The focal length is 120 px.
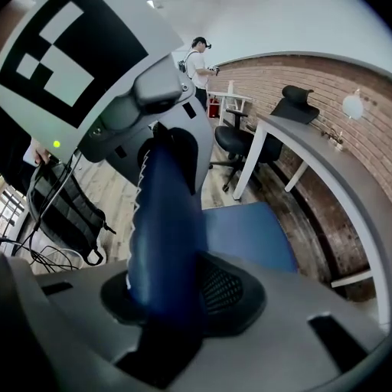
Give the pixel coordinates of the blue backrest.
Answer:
[165, 238]

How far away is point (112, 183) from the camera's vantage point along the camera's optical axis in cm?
114.6

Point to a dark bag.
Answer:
[65, 211]

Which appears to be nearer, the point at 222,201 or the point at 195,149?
the point at 195,149

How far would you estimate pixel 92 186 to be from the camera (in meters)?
1.110

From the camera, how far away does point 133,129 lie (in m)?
0.074

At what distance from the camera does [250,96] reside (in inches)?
57.38

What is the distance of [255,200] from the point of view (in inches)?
42.80

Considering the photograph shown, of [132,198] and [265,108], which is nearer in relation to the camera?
[132,198]

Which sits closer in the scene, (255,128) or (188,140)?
(188,140)

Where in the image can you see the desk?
[336,168]

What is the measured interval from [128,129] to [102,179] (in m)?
1.606

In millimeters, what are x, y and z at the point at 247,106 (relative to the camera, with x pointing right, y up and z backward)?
(924, 1518, -1624)

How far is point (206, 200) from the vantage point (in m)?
1.067

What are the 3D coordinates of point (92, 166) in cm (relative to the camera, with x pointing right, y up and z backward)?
(-161.5, 46.2, -136.8)

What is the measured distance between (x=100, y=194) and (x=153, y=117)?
1.417 m

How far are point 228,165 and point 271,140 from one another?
0.506 metres

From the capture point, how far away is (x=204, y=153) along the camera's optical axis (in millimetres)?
117

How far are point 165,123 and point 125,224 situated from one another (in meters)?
1.014

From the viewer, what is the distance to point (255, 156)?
71.9 centimetres

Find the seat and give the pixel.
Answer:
(245, 234)
